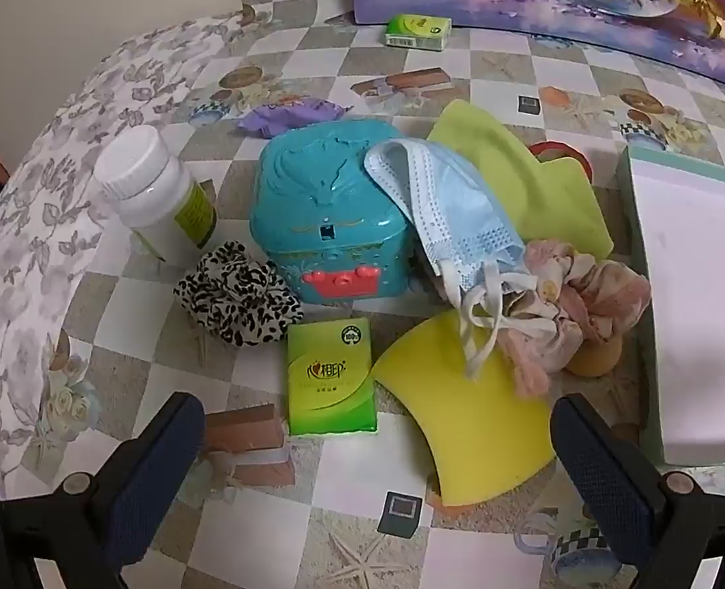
(1) Of the spot at [441, 247] and the spot at [201, 116], which lies nearer to the camera?
Solution: The spot at [441, 247].
(2) Of the spot at [324, 365] and the spot at [258, 116], which lies nearer to the camera?
Solution: The spot at [324, 365].
(3) Tell me the distance between the spot at [512, 465] and the spot at [447, 359]. (Unit: cm) Round it.
Solution: Approximately 6 centimeters.
(4) Check whether the distance from the camera to the spot at [571, 357] exceeds 10 centimeters. Return a boolean.
Solution: True
(5) I'd like to know the distance between the spot at [324, 365] and the spot at [571, 357]. (Unit: cm) Round it.
Solution: Approximately 13 centimeters.
(6) The spot at [201, 116] to the spot at [441, 247], how far, in cm? Round it.
Solution: Approximately 33 centimeters.
(7) Distance of the spot at [447, 359] from the lens, in cm? Round it.
Solution: Approximately 20 centimeters.
